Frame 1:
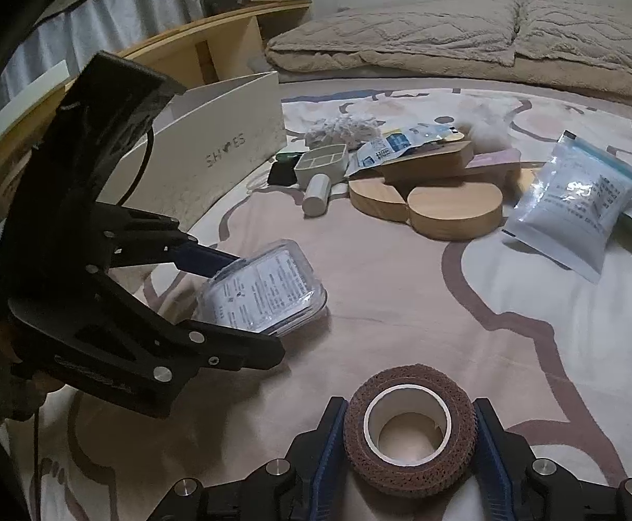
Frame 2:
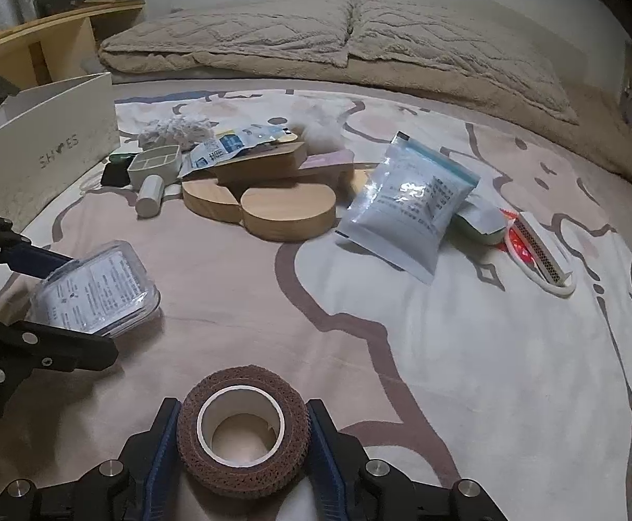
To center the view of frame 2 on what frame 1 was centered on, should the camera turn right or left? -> Left.
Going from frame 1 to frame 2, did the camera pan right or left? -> Right.
